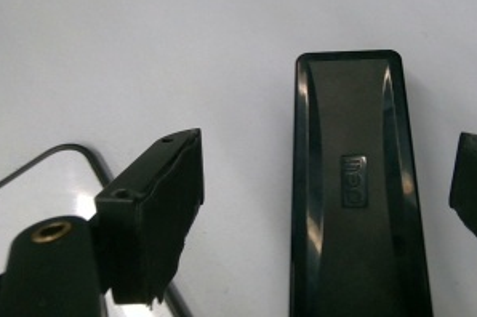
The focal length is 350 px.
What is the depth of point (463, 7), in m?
0.20
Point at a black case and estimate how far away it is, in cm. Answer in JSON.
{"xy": [357, 197], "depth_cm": 13.1}
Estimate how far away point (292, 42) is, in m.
0.20
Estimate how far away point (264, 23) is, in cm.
20.8
